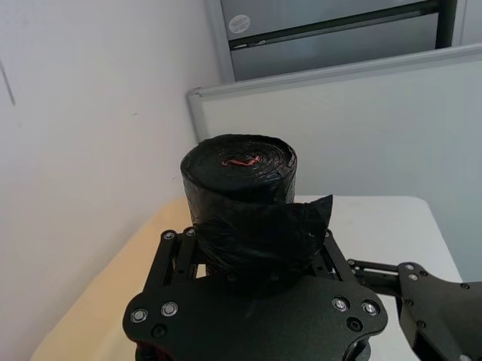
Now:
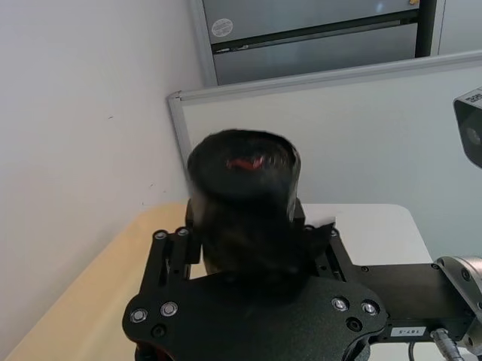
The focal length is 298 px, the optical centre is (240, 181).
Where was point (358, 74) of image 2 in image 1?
[376, 68]
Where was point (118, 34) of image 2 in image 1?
[142, 35]
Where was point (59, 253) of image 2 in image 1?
[91, 241]
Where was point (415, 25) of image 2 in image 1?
[436, 15]
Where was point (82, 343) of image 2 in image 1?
[114, 323]
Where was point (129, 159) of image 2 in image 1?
[152, 154]
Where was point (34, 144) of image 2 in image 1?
[69, 141]
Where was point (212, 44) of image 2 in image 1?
[230, 41]
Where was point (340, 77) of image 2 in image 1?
[357, 71]
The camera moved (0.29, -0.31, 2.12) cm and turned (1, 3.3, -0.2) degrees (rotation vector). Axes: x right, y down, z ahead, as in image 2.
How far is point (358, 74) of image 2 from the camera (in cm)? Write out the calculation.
In image 1: (376, 68)
Lens distortion: small
Corrected for the turn = (376, 68) rotated by (-1, -3.3, 0.2) degrees = (355, 77)
Parallax in x = 355 - 358 = -3 px, too small to triangulate
Depth by eye ≈ 66.7 cm
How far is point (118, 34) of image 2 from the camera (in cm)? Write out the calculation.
In image 1: (142, 35)
Lens distortion: small
Corrected for the turn = (142, 35) rotated by (-1, -3.3, 0.2) degrees = (124, 38)
Parallax in x = 124 - 118 = 6 px, too small to triangulate
Depth by eye ≈ 53.0 cm
